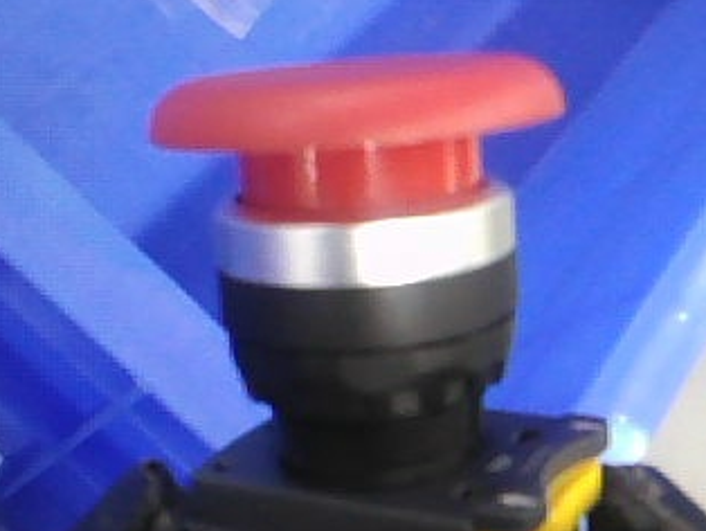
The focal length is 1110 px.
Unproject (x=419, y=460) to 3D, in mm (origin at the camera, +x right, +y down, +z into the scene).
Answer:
(6, 19, 107)

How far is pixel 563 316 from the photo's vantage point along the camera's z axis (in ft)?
0.780

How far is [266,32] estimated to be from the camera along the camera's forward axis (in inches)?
14.57

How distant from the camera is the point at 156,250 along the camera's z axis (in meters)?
0.326

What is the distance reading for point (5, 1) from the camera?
334 millimetres

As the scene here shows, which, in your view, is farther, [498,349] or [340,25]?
[340,25]

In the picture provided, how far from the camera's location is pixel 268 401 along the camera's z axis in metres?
0.107

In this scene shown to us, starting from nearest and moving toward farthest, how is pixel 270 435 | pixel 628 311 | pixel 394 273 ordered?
pixel 394 273 → pixel 270 435 → pixel 628 311

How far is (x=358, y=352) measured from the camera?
0.327 ft

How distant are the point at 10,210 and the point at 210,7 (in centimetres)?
22.1

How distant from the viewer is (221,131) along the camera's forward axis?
0.098m

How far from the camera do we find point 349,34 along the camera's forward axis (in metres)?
0.385

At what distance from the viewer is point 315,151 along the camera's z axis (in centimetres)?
9.9

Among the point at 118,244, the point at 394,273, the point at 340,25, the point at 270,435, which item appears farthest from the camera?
the point at 340,25

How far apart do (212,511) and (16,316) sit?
83 mm

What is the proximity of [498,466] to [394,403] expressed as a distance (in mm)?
14

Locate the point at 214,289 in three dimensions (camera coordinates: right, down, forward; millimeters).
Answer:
(-41, 7, 331)

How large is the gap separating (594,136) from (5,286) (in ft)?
0.823

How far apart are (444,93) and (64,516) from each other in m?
0.188

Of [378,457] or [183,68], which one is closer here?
[378,457]

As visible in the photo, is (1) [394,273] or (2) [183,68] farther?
(2) [183,68]

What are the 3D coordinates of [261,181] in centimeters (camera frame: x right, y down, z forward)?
(-0.8, -0.8, 10.1)
